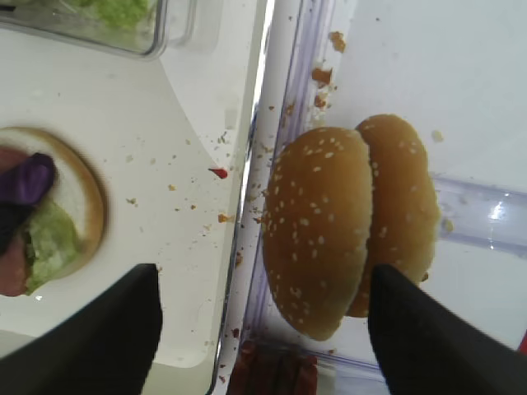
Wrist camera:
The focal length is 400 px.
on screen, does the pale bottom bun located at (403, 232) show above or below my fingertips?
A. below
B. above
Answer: B.
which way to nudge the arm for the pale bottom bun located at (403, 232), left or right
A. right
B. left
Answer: A.
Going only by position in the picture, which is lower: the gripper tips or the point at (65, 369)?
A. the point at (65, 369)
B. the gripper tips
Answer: A.
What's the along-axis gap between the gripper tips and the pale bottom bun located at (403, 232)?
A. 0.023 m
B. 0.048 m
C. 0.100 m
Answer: A.
